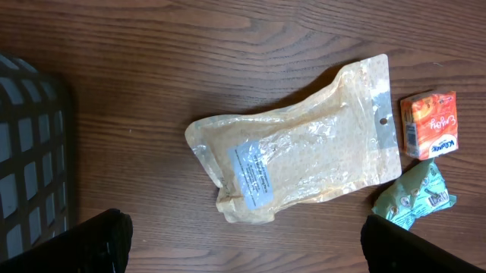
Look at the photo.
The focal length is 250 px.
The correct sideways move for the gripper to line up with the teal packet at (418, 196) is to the right.
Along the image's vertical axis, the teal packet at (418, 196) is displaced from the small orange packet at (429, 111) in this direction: down.
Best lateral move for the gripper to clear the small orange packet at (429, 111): left.
